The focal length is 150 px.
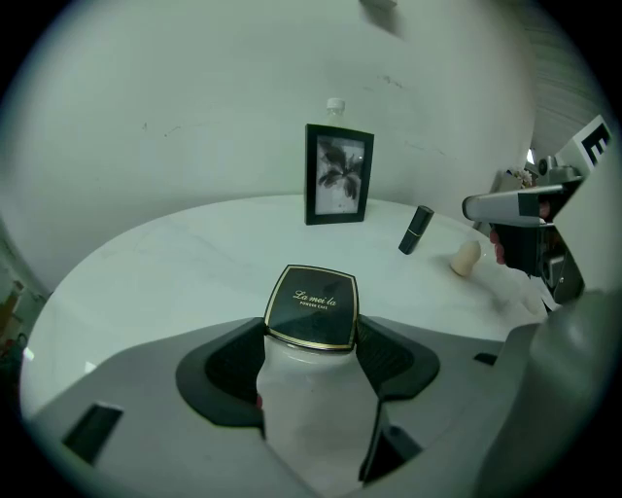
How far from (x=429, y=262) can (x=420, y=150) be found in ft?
1.235

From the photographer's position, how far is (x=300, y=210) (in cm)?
29.0

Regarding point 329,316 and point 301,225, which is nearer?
point 329,316

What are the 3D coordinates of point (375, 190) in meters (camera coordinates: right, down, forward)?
(0.193, -0.160, 0.391)

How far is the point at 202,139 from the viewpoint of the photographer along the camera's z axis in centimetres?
23.4

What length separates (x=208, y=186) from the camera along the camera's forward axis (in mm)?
297

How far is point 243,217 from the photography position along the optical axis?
0.260 m

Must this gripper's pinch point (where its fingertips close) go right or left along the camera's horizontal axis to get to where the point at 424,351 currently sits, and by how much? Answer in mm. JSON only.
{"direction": "right", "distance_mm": 37}

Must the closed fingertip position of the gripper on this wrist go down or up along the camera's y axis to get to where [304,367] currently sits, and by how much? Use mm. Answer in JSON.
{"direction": "down", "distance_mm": 39}

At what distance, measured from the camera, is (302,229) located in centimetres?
23.9

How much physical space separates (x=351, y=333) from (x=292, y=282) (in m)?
0.053

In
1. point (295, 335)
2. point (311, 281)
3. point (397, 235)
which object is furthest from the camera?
point (397, 235)

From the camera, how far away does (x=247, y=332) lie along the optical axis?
6.8cm

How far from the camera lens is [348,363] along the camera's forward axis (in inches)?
3.77

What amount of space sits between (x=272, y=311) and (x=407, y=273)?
17.4 centimetres

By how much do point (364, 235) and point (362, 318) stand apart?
0.563 feet

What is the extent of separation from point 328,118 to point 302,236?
0.698 ft

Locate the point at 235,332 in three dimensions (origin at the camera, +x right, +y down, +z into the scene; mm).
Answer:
(-37, 44, 64)

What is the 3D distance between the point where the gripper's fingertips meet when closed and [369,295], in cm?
6.8

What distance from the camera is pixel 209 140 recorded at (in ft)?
0.788

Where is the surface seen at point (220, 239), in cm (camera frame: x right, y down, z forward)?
(-13.5, -0.9, 20.5)

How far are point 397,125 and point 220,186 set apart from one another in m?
0.477

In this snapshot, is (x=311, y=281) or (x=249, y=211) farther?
(x=249, y=211)

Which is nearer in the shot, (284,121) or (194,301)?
(194,301)

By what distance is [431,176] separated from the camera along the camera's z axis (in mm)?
394

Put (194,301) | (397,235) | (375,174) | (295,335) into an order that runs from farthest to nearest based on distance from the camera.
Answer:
(375,174) → (397,235) → (194,301) → (295,335)

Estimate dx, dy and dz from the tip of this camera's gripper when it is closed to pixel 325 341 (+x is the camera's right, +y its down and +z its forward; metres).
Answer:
(0.002, 0.007, -0.028)
